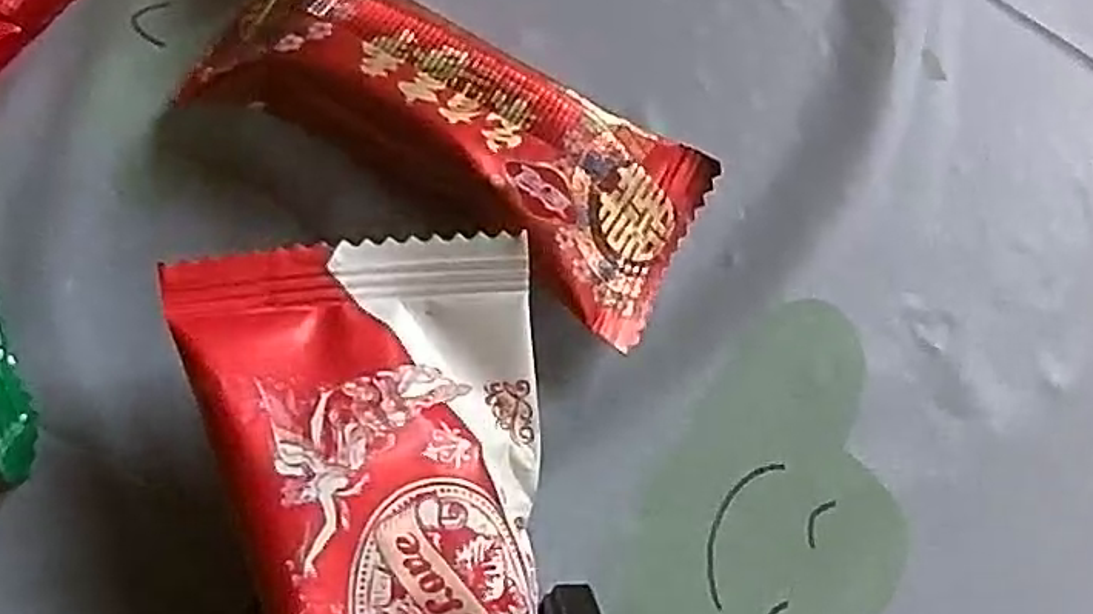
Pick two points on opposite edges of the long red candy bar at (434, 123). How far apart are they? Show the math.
Physical size ≈ 7.9 cm
Endpoints: (241, 13), (672, 258)
Apparent size = √((672 − 241)² + (258 − 13)²) = 496 px
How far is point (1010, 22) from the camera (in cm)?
17.8
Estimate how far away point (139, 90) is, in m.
0.146
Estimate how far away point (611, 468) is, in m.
0.135
